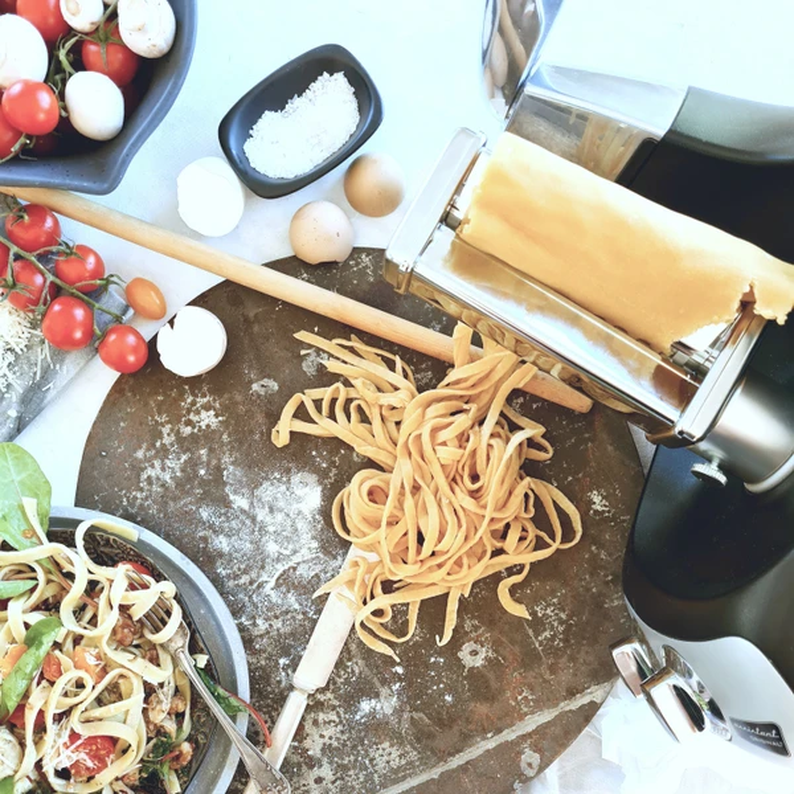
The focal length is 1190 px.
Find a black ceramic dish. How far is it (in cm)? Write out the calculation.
Location: (279, 99)
Opposite edges: (230, 164), (363, 68)
Size in the image = sqrt((363 - 230)**2 + (164 - 68)**2) = 164 px
Physical size ~ 10.8 cm
Depth = focal length * physical size / size in the image = 1190 * 10.8 / 164 = 78.4 cm
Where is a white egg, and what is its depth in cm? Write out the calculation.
Location: (209, 196)
Opposite edges: (200, 159), (221, 236)
Size in the image = sqrt((221 - 200)**2 + (236 - 159)**2) = 80 px
Physical size ~ 5.2 cm
Depth = focal length * physical size / size in the image = 1190 * 5.2 / 80 = 77.3 cm
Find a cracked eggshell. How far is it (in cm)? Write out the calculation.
Location: (192, 342)
Opposite edges: (167, 368), (216, 318)
Size in the image = sqrt((216 - 167)**2 + (368 - 318)**2) = 70 px
Physical size ~ 4.6 cm
Depth = focal length * physical size / size in the image = 1190 * 4.6 / 70 = 78.2 cm
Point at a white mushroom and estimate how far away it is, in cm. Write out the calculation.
Location: (94, 105)
Opposite edges: (78, 72), (110, 138)
Size in the image = sqrt((110 - 78)**2 + (138 - 72)**2) = 73 px
Physical size ~ 4.6 cm
Depth = focal length * physical size / size in the image = 1190 * 4.6 / 73 = 75.0 cm
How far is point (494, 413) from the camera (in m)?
0.766
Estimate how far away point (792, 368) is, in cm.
65.9
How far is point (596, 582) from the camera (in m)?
0.780
